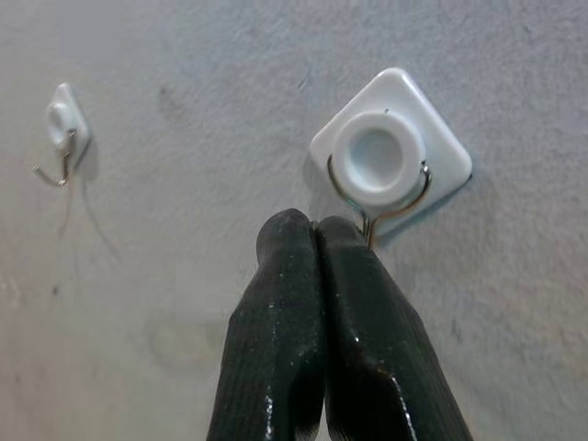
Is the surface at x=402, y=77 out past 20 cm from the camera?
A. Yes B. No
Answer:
B.
